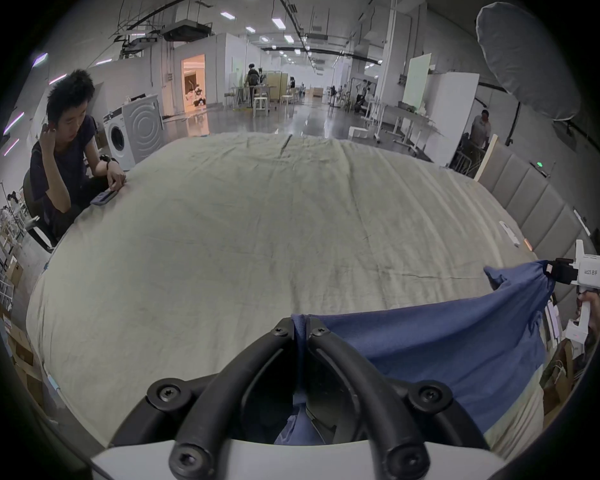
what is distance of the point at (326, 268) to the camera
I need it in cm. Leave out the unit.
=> 28.5
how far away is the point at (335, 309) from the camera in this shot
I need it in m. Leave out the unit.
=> 0.238
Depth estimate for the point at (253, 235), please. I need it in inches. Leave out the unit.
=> 12.6
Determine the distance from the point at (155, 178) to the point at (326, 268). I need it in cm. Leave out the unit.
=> 62.0
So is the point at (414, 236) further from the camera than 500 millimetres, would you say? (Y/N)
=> N
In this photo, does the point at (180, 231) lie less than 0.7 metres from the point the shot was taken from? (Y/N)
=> Y
